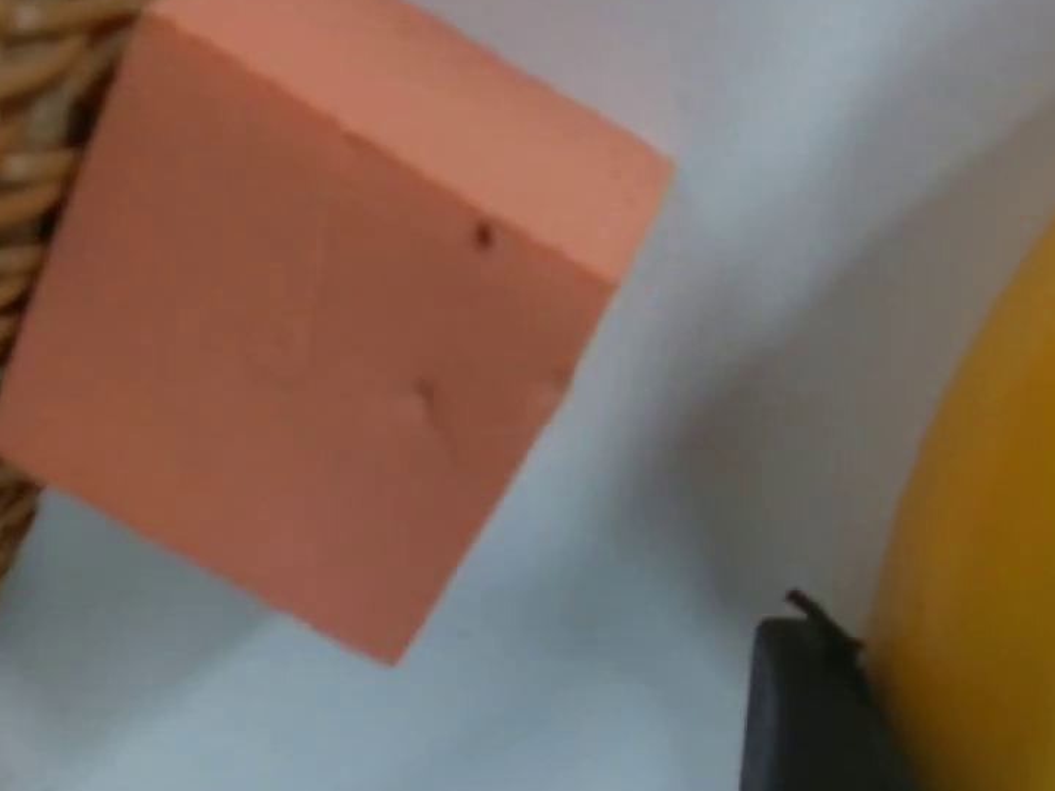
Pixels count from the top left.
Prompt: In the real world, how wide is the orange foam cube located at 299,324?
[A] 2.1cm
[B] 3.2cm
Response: [B]

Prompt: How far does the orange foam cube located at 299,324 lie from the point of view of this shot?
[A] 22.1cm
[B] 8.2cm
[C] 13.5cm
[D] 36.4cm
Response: [B]

